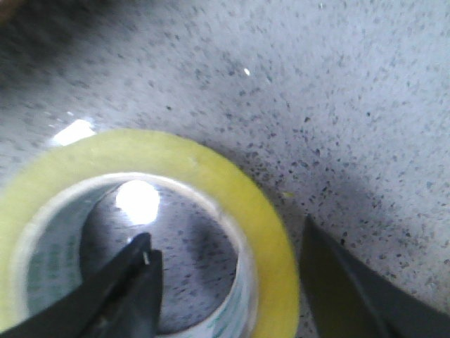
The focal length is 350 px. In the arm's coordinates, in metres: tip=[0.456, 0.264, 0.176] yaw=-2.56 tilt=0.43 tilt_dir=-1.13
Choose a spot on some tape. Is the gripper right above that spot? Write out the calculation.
Tape: at (157, 154)
Going straight down, the gripper lands at: (230, 254)
Gap right in the picture ≈ -0.024 m
Gap up in the picture ≈ 0.035 m
Picture right, in the arm's axes = (cos(yaw), sin(yaw)) = (cos(-2.56), sin(-2.56)) = (-0.836, -0.549)
Picture up, in the arm's axes = (-sin(yaw), cos(yaw)) = (0.549, -0.836)
Move = gap right * picture right + gap up * picture up = -0.024 * (-0.836, -0.549) + 0.035 * (0.549, -0.836) = (0.039, -0.016) m
Goal = tip + move = (0.456, 0.264) + (0.039, -0.016) = (0.495, 0.248) m
Distance to move = sqrt(0.039^2 + (-0.016)^2) = 0.042 m
Lined up (within 0.02 m)? 0.042 >= 0.02, so no
